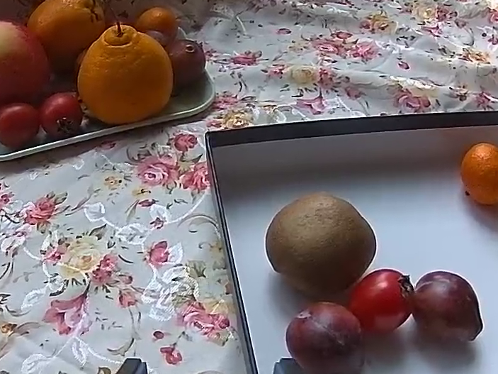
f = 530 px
If this photo were flipped top to bottom, would the apple appear to the right or left of the red tomato at (381, 295)?
A. left
B. right

A.

Someone told to hand over the left one of the red tomato at (381, 295) and the apple, as seen in this photo, gives the red tomato at (381, 295). Was that wrong?
A. no
B. yes

B.

